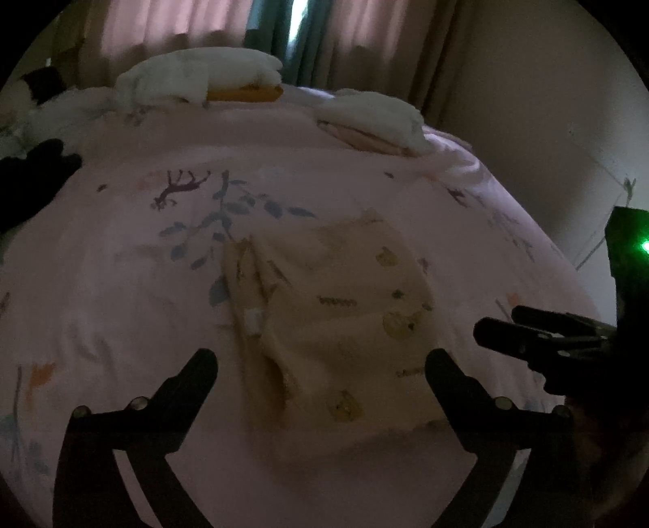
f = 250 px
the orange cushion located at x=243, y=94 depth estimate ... 53.7 centimeters
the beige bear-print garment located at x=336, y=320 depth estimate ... 19.4 centimeters
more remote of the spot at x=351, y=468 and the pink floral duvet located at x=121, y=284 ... the pink floral duvet located at x=121, y=284
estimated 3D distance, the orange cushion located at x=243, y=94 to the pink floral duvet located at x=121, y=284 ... 62.0 centimeters
